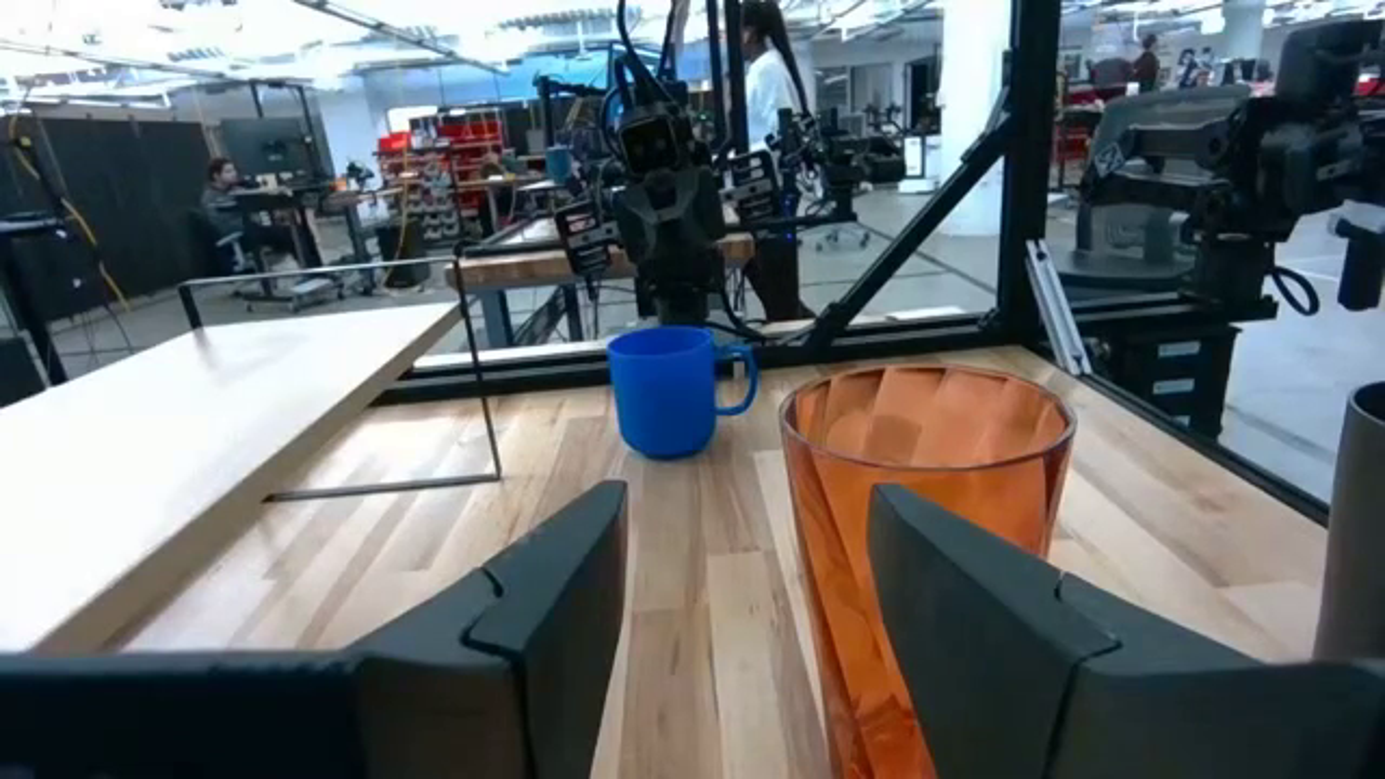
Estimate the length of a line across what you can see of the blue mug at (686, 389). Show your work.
Physical span ≈ 10.7 cm
Opposite edges: (676, 328), (697, 450)
Span in the image = √((697 − 676)² + (450 − 328)²) = 124 px
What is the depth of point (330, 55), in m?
4.53
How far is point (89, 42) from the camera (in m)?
4.09
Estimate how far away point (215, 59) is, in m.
4.37
